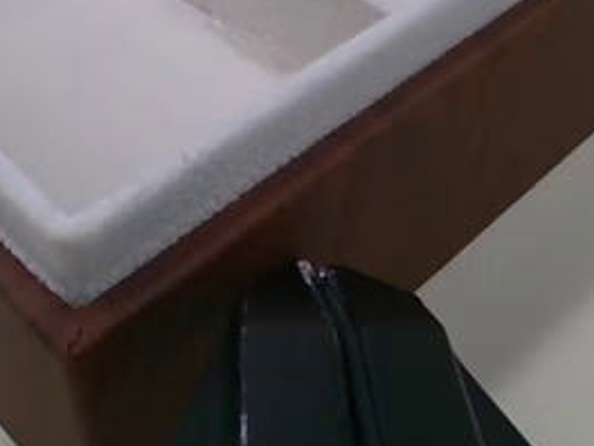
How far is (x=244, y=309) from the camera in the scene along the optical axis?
77 mm

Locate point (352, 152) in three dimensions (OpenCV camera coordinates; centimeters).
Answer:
(0.6, -0.8, 9.7)

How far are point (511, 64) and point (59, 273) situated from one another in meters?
0.068

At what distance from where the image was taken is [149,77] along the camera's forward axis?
0.557ft

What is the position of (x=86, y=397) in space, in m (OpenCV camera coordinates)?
(-0.021, 0.017, 0.086)

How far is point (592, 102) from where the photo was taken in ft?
0.526

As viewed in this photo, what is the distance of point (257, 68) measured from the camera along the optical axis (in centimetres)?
17.3

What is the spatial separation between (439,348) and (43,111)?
0.366 feet

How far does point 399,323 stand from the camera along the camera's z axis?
0.248 ft

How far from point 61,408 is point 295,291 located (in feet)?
0.095

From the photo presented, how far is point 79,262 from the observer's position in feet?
0.263

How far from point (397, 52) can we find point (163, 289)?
0.125ft

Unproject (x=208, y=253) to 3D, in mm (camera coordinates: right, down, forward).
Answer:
(-9, 3, 88)

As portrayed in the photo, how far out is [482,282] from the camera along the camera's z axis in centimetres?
14.4

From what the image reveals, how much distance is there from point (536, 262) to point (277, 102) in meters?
0.074

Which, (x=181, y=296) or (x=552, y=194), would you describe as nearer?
(x=181, y=296)

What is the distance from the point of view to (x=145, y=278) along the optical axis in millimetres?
85

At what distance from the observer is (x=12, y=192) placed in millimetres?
80

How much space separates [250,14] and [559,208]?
70 millimetres

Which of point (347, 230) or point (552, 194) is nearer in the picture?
point (347, 230)
